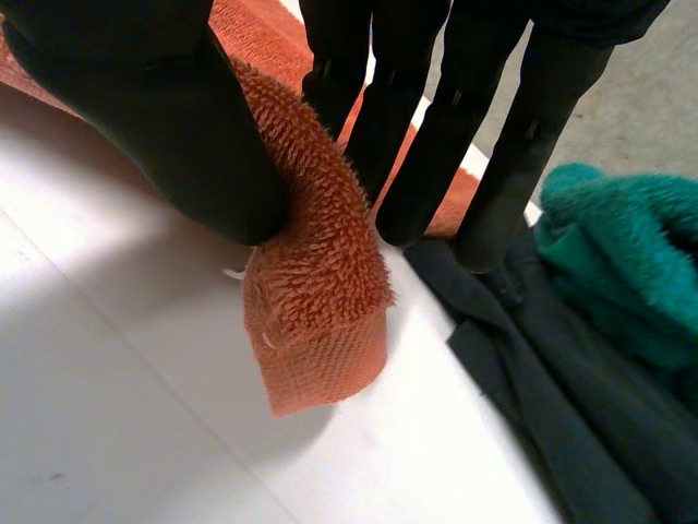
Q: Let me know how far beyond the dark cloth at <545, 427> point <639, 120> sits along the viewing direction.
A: 30.5 cm
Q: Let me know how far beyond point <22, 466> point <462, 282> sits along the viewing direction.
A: 12.3 cm
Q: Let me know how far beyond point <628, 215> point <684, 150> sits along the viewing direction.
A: 31.4 cm
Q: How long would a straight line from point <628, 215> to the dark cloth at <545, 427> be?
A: 9.4 cm
